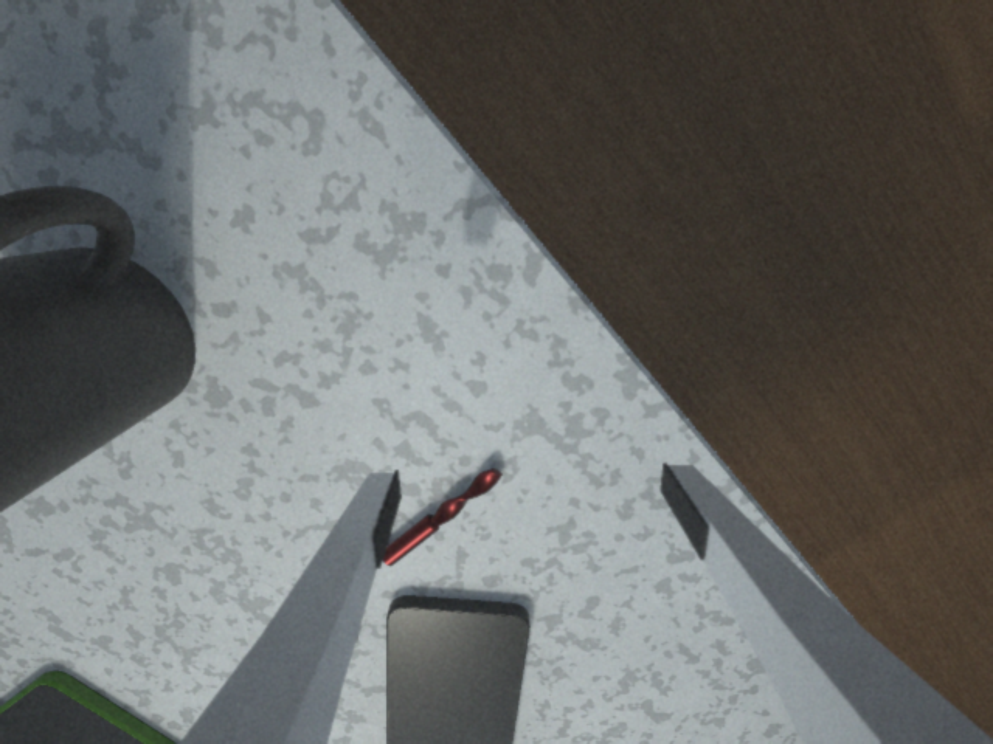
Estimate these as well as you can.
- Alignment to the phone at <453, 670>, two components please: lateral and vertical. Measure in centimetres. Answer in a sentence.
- The planar move that aligns the end effector with the phone at <453, 670> is 3.2 cm left and 15.4 cm down.
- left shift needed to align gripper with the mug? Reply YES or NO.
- YES.
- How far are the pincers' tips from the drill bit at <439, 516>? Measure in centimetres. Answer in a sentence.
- Measured at the fingertips, my distance to the drill bit at <439, 516> is 9.2 cm.
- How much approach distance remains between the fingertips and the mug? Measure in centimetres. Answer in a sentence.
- The mug lies ahead of the gripper tips, along the gripper axis, by 1.9 cm.
